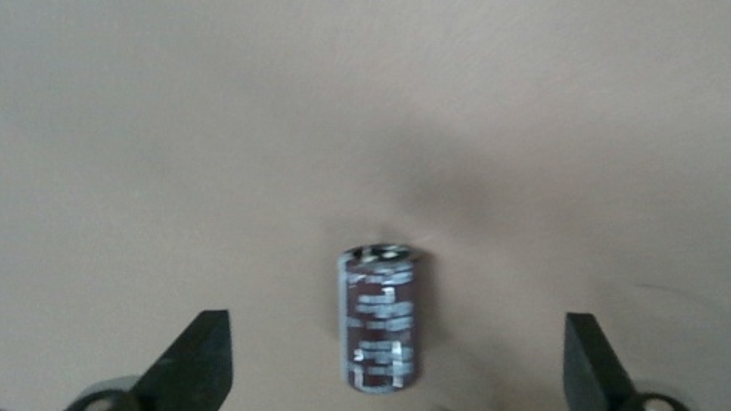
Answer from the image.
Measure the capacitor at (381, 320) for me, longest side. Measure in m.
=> That's around 0.05m.
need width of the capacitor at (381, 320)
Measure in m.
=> Maybe 0.03m.
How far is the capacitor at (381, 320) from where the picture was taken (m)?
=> 0.20m or so.
